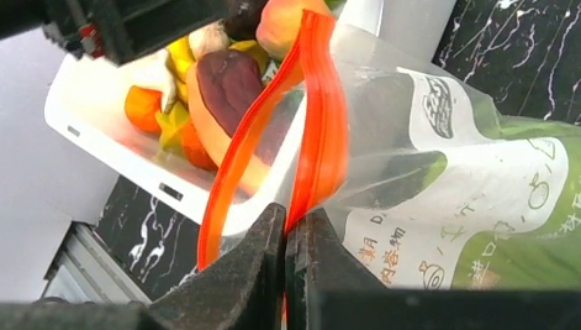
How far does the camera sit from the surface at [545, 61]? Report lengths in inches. Maybe 16.2 inches.
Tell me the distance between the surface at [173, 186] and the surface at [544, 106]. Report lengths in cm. Around 29.7 centimeters, point to point.
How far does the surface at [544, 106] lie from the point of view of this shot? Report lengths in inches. Maybe 15.8 inches.
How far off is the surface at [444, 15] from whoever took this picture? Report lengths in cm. Roughly 46.5 centimeters from the viewpoint.
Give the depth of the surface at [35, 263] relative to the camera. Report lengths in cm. I'd say 78.4 centimeters.
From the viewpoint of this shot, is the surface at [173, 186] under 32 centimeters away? no
